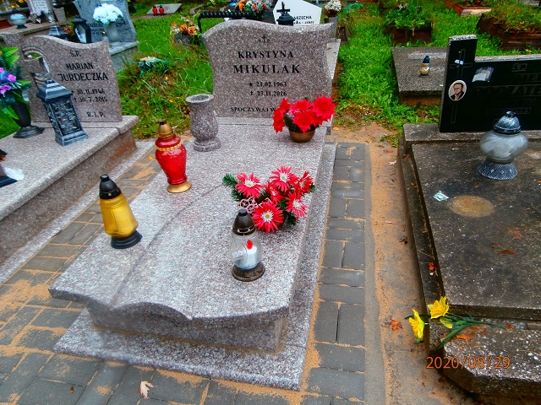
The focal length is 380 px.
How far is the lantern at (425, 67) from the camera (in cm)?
358.1
